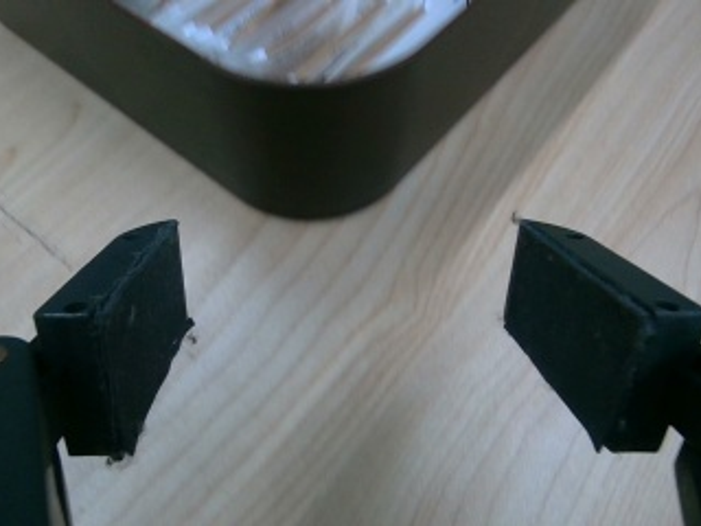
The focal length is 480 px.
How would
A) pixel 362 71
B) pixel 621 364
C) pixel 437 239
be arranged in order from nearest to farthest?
pixel 621 364, pixel 362 71, pixel 437 239

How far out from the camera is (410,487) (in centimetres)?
13.6

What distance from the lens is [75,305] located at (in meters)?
0.069

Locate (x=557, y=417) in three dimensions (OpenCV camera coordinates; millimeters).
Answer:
(62, 47, 147)

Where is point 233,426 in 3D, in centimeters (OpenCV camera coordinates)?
(-3.6, 4.9, 14.1)

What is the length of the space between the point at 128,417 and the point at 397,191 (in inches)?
5.24

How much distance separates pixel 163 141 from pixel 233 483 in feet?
0.439

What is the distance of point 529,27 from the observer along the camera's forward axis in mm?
204

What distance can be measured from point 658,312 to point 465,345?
0.285ft

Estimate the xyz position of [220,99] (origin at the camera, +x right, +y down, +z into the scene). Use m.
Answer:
(-0.039, -0.048, 0.138)

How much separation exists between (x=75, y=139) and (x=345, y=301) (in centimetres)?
13.5

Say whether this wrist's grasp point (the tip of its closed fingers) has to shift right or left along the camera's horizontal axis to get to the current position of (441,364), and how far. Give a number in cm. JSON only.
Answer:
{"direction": "right", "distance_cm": 2.7}

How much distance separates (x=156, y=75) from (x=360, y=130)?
0.236 feet

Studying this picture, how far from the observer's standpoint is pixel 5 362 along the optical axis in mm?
63

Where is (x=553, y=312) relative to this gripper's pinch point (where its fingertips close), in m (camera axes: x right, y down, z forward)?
(0.038, 0.002, -0.020)

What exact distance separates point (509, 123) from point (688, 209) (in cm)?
7.3

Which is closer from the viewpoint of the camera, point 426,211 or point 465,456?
point 465,456

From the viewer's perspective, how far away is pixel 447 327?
0.159m

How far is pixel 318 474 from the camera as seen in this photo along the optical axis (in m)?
0.136

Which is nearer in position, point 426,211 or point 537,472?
point 537,472

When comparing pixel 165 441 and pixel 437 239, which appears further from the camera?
pixel 437 239

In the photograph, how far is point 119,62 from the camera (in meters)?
0.166

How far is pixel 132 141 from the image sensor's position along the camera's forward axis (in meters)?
0.192

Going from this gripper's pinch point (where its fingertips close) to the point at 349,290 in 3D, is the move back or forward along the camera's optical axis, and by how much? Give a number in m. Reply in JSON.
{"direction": "forward", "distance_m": 0.050}

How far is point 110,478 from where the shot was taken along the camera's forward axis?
132 mm

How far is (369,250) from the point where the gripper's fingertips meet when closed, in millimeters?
59

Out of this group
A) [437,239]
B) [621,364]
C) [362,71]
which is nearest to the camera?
[621,364]
